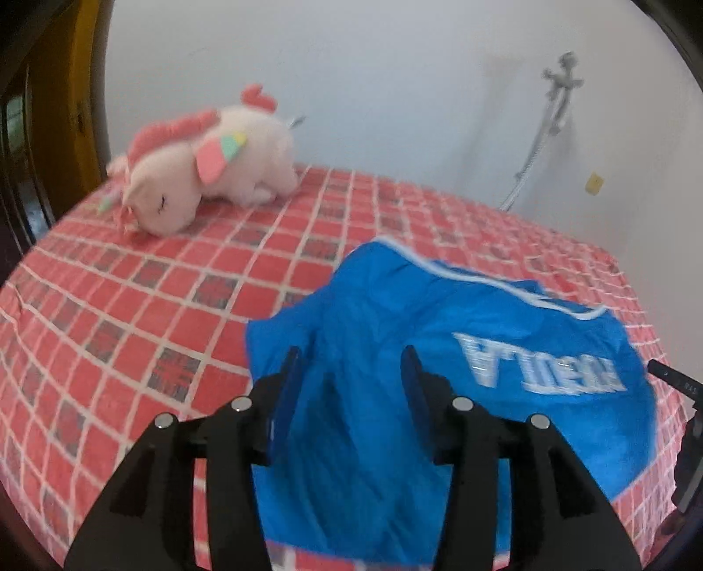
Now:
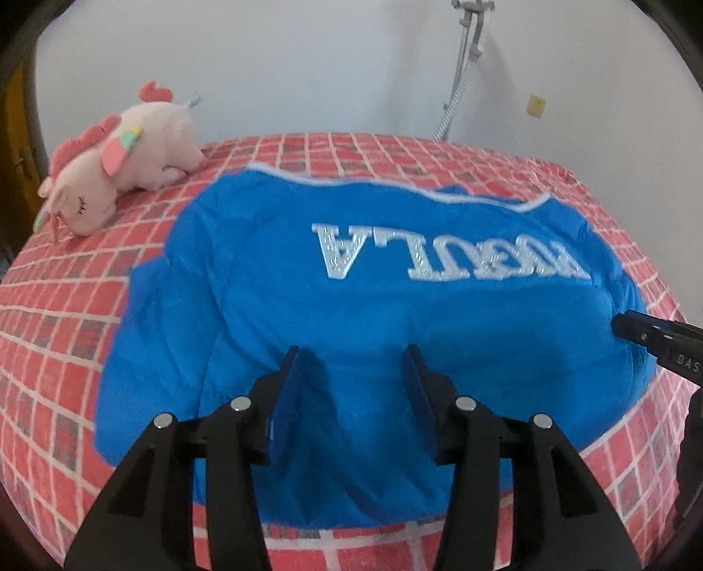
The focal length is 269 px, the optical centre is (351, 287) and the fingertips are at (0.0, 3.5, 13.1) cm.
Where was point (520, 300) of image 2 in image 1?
[580, 413]
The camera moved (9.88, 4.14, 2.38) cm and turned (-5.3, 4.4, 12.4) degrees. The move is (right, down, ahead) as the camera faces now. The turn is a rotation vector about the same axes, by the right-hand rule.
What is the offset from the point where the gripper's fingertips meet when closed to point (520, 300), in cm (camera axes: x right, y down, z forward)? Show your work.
In image 1: (580, 413)
Lens distortion: too large to triangulate
Depth ~ 15.6 cm
Right of the camera ~ 11.4 cm
Down from the camera ~ 0.9 cm
From the fingertips = (right, down, depth) - fingertips = (11.4, 0.9, 15.6) - (0.0, 3.5, 13.1) = (11.4, -2.6, 2.5) cm
Would the fingertips close on that exact spot? no
